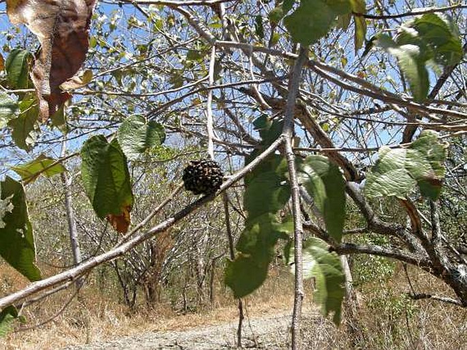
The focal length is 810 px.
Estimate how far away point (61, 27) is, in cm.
50.9
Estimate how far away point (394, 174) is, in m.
0.540
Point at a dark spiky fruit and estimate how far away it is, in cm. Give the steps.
Location: (202, 177)
Edge pixels: (183, 179), (223, 174)
Span in the image = √((223 − 183)² + (179 − 174)²) = 40 px
True span ≈ 2.5 cm
Depth = focal length × true span ÷ span in the image = 810 × 2.5 ÷ 40 = 50.6 cm
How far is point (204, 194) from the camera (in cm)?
50.8
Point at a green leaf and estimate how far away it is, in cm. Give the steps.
Location: (107, 179)
Edge pixels: (95, 136), (121, 230)
Span in the image = √((121 − 95)² + (230 − 136)²) = 98 px
True span ≈ 6.9 cm
Depth = focal length × true span ÷ span in the image = 810 × 6.9 ÷ 98 = 57.0 cm
